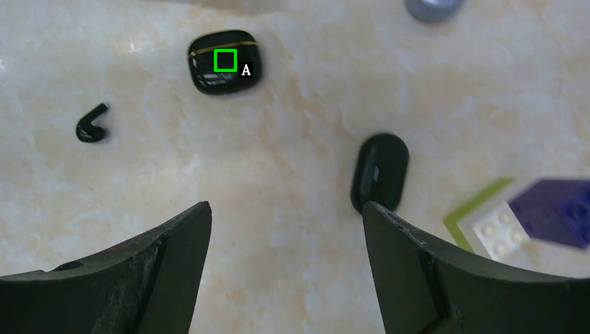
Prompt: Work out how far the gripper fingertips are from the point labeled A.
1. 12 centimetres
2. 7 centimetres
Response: 1. 12 centimetres

